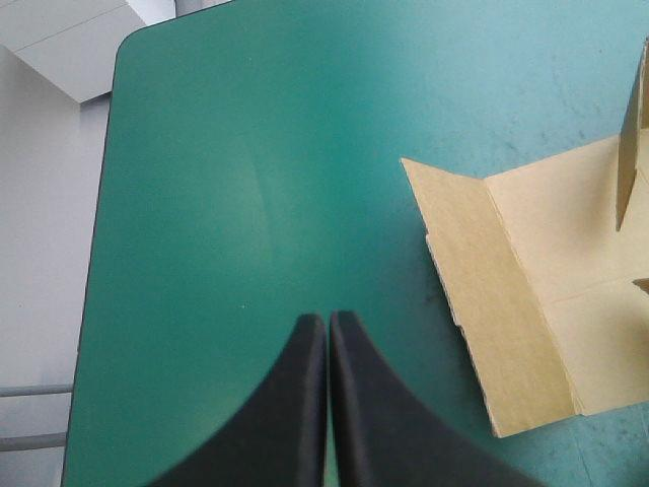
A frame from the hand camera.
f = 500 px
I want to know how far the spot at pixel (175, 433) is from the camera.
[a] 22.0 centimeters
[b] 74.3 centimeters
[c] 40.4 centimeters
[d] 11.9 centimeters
[c] 40.4 centimeters
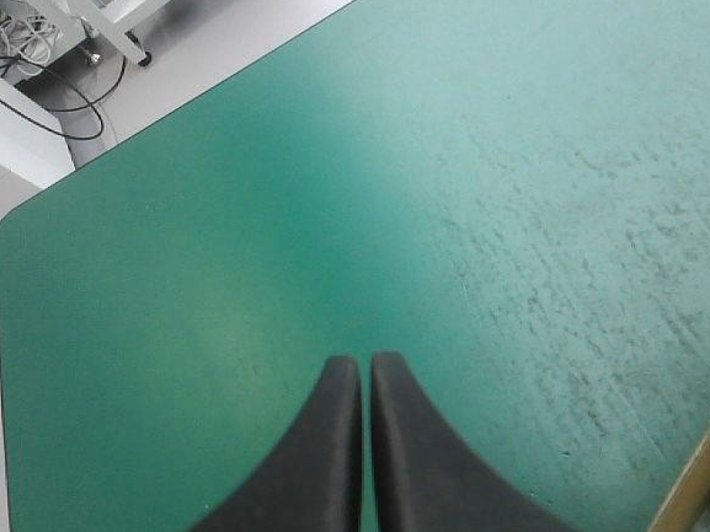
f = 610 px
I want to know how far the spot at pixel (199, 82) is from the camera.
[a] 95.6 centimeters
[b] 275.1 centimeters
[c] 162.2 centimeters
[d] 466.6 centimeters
[c] 162.2 centimeters
